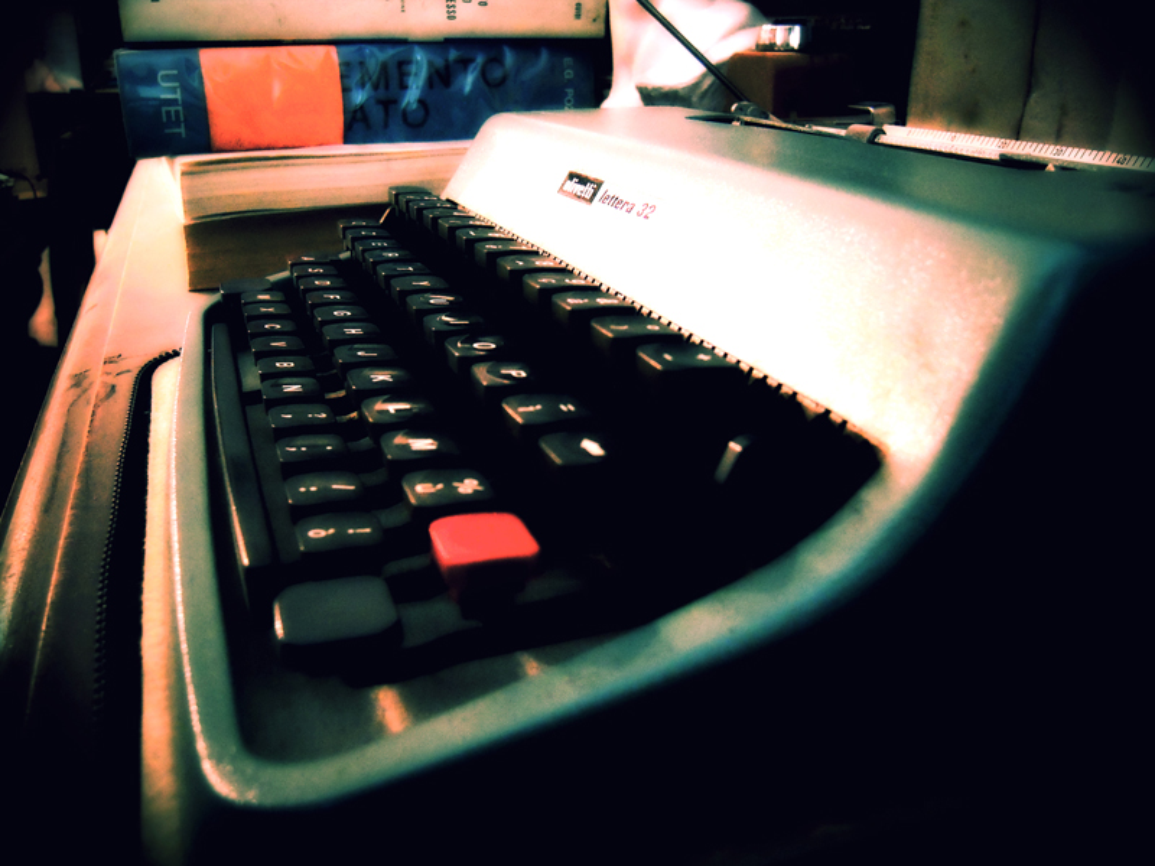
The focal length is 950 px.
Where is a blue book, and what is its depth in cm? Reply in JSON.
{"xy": [341, 93], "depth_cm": 39.4}
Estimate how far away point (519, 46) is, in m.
0.43
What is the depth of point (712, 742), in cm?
15.1
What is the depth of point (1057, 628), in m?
0.15
